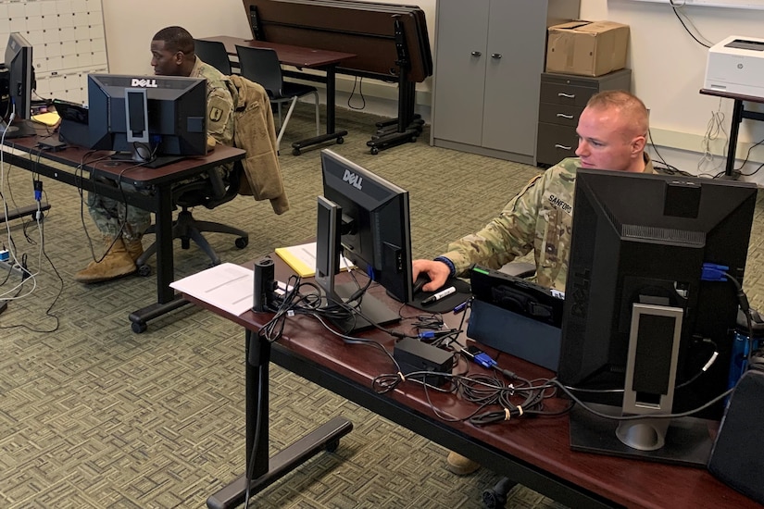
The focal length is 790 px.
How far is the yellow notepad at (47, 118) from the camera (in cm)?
382.4
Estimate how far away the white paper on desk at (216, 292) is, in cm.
211.5
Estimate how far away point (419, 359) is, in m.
1.692
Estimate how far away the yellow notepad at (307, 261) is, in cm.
225.0
